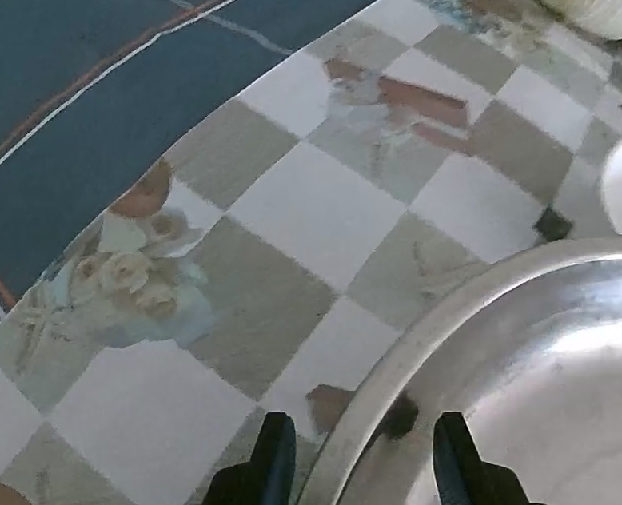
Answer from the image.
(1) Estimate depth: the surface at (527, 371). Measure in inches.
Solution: Approx. 5.2 in
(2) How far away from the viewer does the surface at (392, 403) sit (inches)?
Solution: Approx. 4.1 in
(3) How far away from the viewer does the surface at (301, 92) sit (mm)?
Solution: Approx. 277 mm
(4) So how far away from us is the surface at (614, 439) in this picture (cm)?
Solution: Approx. 12.8 cm
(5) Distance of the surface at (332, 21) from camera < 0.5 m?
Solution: Yes
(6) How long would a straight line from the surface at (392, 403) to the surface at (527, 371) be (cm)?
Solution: Approx. 5.6 cm
